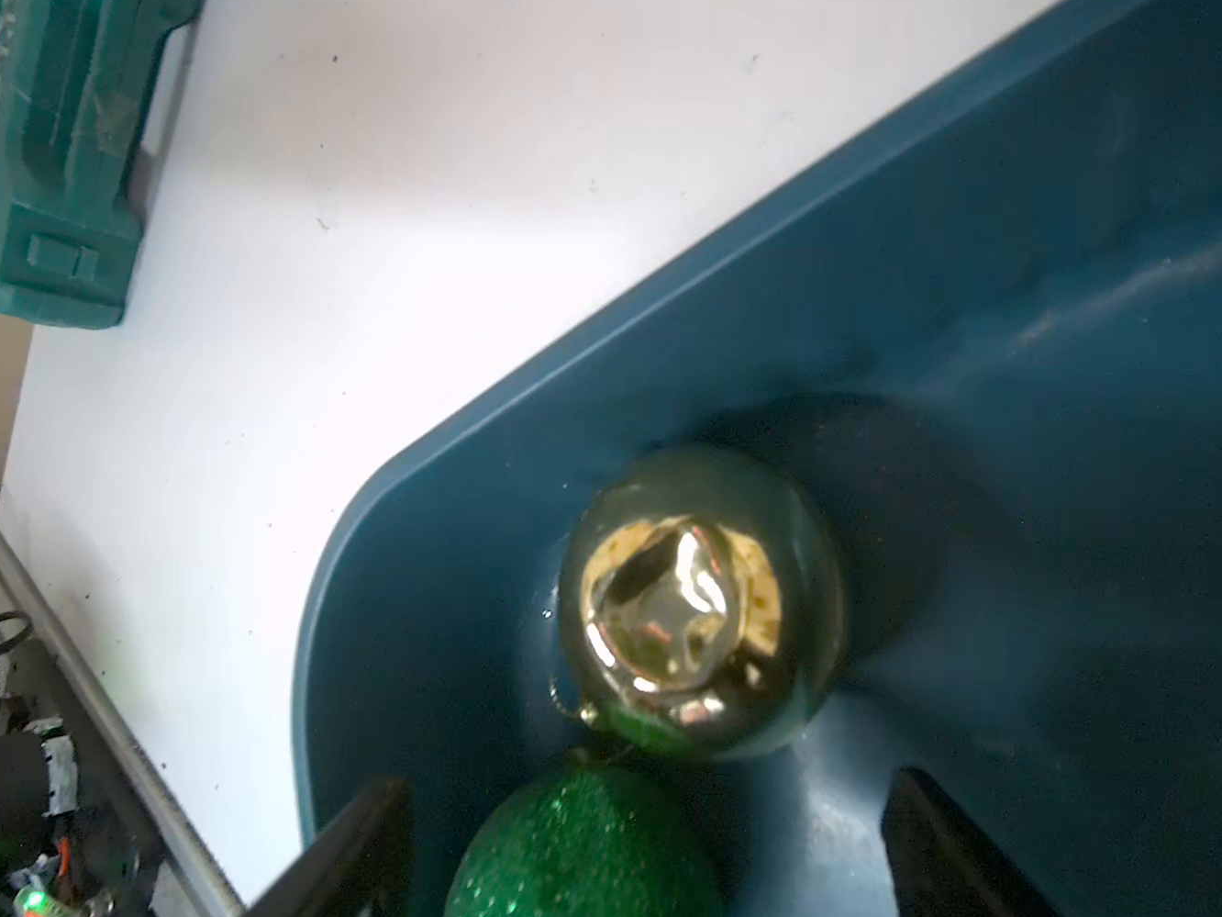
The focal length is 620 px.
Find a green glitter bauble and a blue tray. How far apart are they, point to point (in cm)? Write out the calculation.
Green glitter bauble: pixel (581, 910), depth ~ 11.2 cm
Blue tray: pixel (1101, 331), depth ~ 11.6 cm
Offset in the image plane ~ 13.9 cm
Depth offset = 11.6 - 11.2 = 0.4 cm
Total distance = sqrt(offset in the image plane**2 + depth offset**2) = sqrt(13.9**2 + 0.4**2) = 13.9 cm
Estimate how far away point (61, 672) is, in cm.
35.9
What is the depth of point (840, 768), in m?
0.135
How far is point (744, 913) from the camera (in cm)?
14.4
